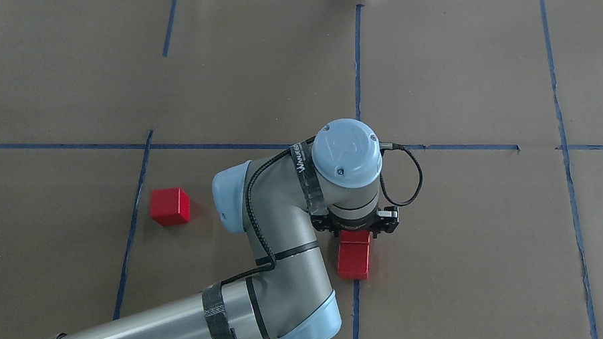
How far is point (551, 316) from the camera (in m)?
0.789
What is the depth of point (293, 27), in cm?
99.1
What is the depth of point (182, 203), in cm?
81.4
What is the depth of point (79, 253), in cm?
82.2
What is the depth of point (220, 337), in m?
0.494
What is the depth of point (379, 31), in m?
0.992
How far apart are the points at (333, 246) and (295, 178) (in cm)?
31.9
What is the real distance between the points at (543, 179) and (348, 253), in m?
0.398
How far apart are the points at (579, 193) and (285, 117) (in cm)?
57.9
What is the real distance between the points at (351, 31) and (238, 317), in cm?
69.7
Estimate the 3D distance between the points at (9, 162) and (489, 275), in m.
0.916
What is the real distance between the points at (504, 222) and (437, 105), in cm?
26.6
